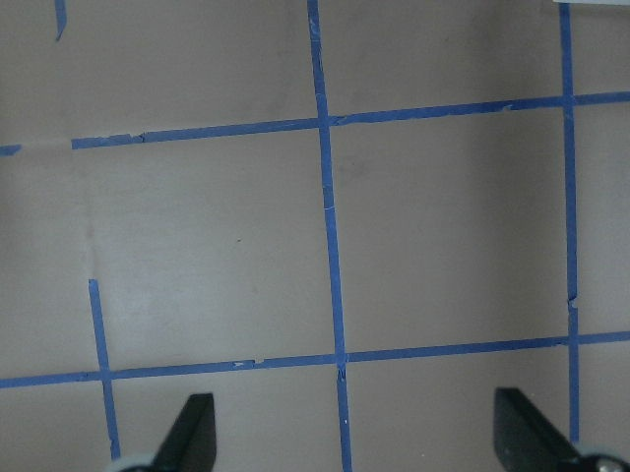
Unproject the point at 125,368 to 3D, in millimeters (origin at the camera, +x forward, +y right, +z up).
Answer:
(479, -201, -139)

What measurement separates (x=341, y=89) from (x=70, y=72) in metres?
0.265

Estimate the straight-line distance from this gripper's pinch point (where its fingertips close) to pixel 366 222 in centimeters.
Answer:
31.0

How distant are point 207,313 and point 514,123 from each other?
360 millimetres

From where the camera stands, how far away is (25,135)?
454 mm

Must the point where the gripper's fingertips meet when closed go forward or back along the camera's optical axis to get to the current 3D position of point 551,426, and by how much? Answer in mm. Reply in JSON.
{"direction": "back", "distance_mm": 40}

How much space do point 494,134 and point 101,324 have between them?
441 millimetres

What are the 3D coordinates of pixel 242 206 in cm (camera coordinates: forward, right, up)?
(45.9, -7.5, 2.9)

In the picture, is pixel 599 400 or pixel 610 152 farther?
pixel 599 400

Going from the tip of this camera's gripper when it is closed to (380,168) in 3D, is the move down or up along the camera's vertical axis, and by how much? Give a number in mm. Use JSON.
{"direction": "up", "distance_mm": 124}

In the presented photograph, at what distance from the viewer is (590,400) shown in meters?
0.477

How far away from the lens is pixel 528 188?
45.3cm

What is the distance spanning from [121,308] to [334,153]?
269 millimetres

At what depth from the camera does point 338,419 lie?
0.483m

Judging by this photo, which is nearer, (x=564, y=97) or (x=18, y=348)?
(x=564, y=97)

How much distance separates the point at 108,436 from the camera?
48.9cm

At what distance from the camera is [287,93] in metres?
0.446

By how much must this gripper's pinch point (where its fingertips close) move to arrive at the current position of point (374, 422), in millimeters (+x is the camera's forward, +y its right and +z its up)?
(323, 49, -139)

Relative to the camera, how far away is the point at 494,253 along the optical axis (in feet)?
1.513

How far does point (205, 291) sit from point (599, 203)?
0.406 metres

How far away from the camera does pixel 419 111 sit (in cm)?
44.5

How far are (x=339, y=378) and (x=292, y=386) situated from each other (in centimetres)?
4.9

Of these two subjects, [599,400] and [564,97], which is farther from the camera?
[599,400]

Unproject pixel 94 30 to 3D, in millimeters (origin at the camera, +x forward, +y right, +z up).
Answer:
(442, -216, 199)

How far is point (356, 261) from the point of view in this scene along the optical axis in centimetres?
46.4
